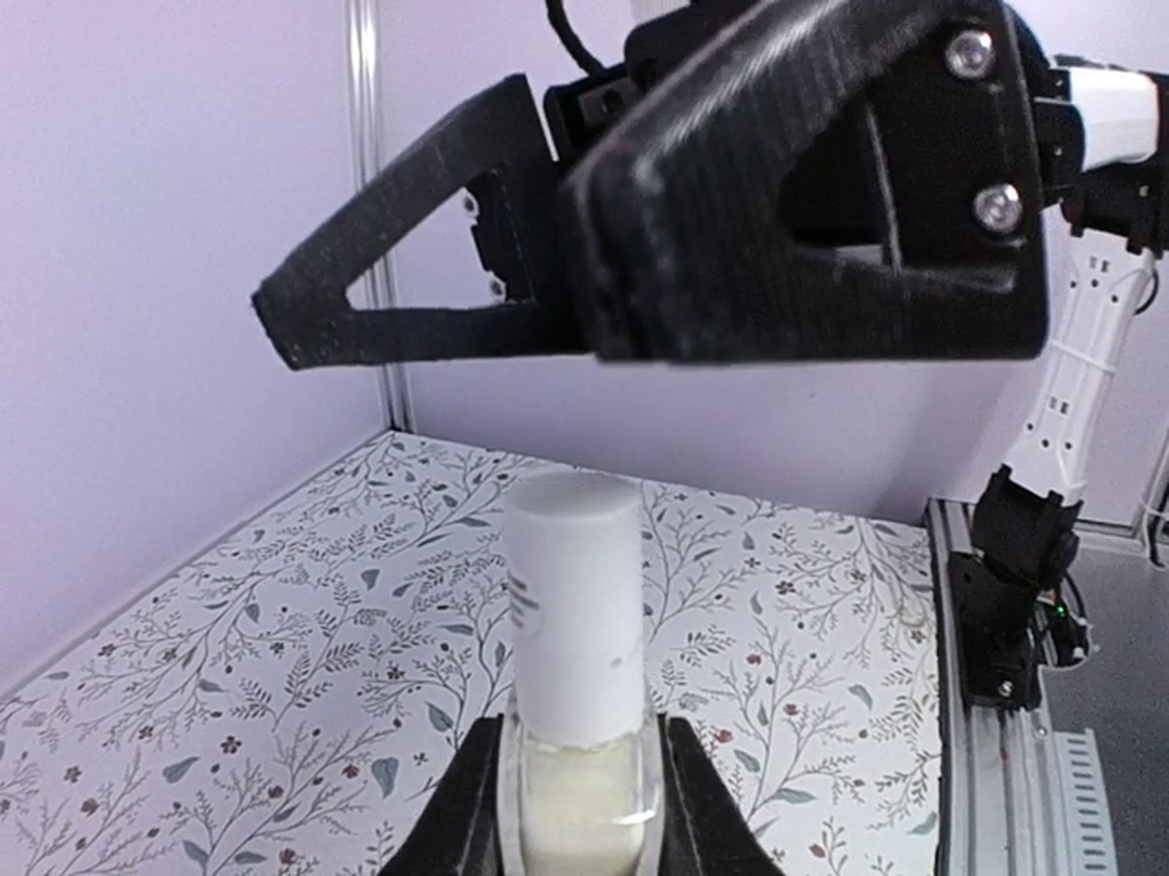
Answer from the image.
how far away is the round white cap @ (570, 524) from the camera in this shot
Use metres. around 0.061 metres
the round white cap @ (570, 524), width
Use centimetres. around 1.4 centimetres
